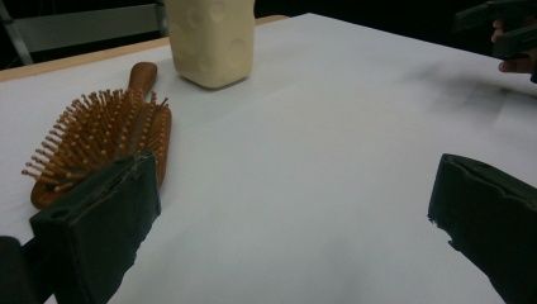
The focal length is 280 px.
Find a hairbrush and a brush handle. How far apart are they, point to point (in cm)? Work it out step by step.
Hairbrush: at (113, 126), depth ≈ 21.0 cm
Brush handle: at (145, 70), depth ≈ 32.9 cm
Offset across the image ≈ 8.4 cm
Depth offset = 32.9 − 21.0 = 11.9 cm
Distance = √(offset across the image² + depth offset²) = √(8.4² + 11.9²) = 14.6 cm
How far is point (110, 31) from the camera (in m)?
1.565
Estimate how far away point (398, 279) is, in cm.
16.2
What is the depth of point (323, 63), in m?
0.428
